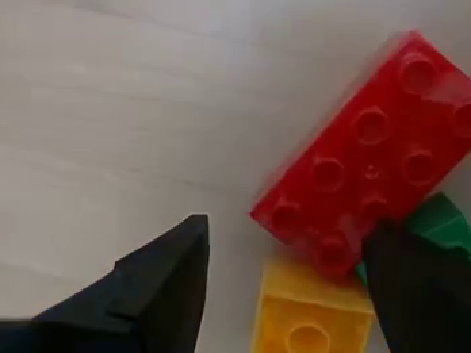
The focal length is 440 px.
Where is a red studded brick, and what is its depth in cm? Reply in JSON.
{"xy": [376, 153], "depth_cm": 11.2}
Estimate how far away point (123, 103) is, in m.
0.14
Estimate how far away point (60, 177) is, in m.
0.15
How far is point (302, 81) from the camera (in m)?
0.13
